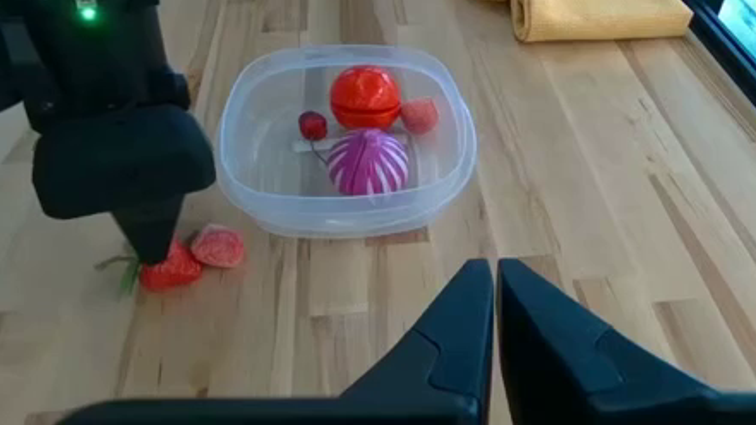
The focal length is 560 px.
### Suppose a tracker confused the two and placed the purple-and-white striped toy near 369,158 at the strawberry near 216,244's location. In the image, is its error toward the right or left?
Left

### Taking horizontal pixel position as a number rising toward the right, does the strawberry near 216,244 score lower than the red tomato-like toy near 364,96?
Yes

